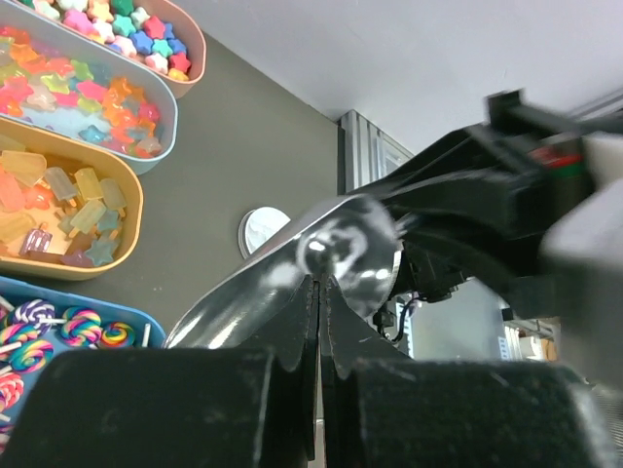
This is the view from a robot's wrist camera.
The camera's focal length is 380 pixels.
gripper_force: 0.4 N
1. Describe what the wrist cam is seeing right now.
A gripper with dark fingers is at the bottom of the view, with a shiny metal scoop just beyond its tips. On the left, a grey surface holds pink, light blue, yellow-orange and blue containers filled with colourful star-shaped pieces, tiny popsicle shapes and swirly lollipops. A small round white item sits on the surface near the middle, and a robot arm is blurred on the right.
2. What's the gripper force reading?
The gripper force reads 0.4 N.
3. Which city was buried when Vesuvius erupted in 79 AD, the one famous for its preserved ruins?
Pompeii was buried by the eruption of Vesuvius in 79 AD.
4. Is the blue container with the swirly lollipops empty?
No, it has lollipops in it.
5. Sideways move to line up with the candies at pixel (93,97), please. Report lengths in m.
Close to 0.207 m left.
